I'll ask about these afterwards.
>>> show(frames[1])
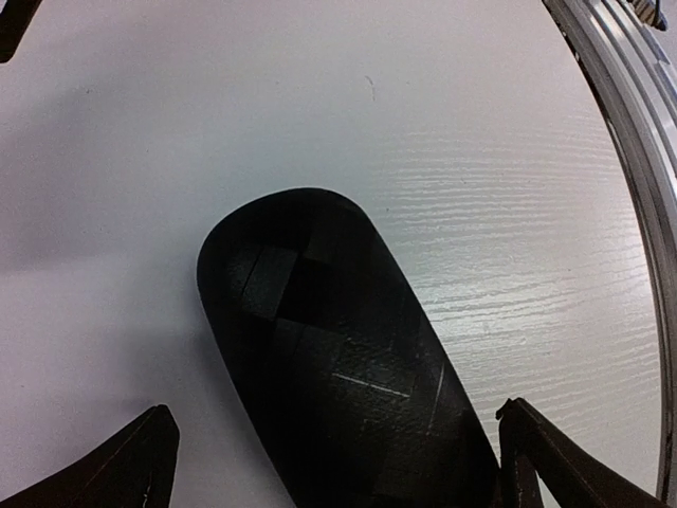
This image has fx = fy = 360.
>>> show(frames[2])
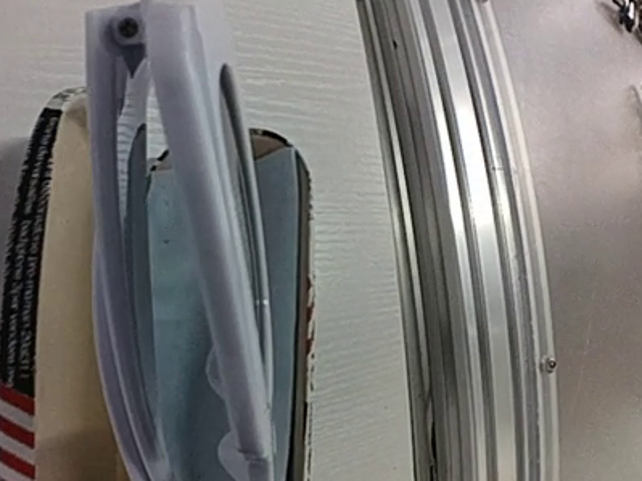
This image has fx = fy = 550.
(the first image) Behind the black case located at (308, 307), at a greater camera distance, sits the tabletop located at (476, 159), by 5.7 cm.
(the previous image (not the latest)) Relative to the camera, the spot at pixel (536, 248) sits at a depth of 14.3 cm.
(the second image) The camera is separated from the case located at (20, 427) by 11.3 cm.
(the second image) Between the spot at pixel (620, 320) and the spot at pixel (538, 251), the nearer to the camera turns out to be the spot at pixel (538, 251).
